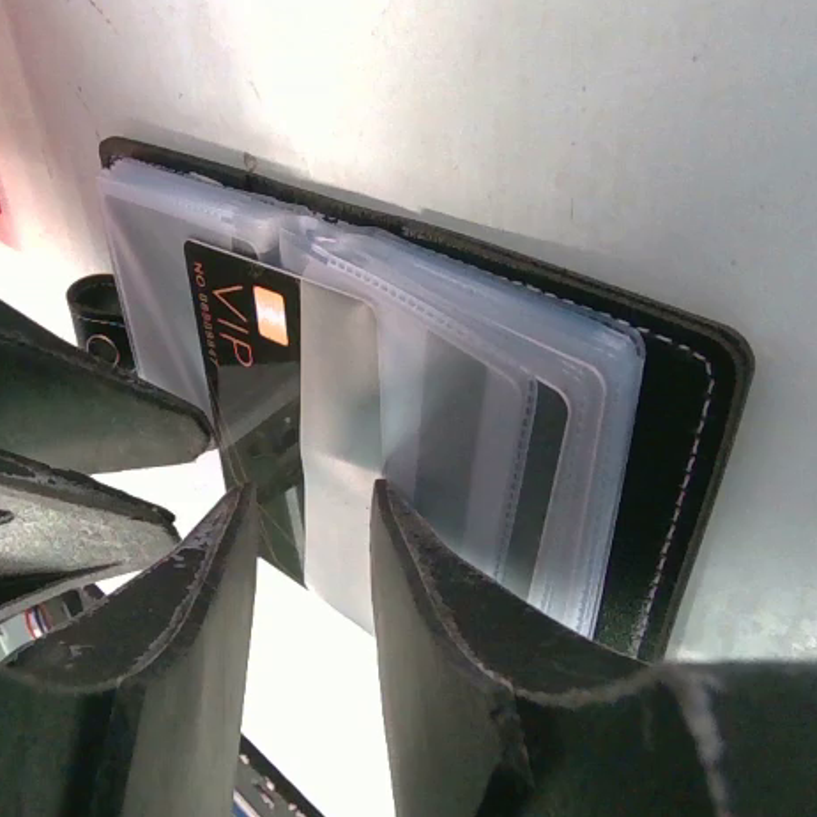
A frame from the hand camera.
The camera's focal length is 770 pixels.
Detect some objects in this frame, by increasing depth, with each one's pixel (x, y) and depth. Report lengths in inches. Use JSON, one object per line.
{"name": "black card holder wallet", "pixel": [697, 372], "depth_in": 3.7}
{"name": "black VIP card", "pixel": [246, 310], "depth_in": 6.2}

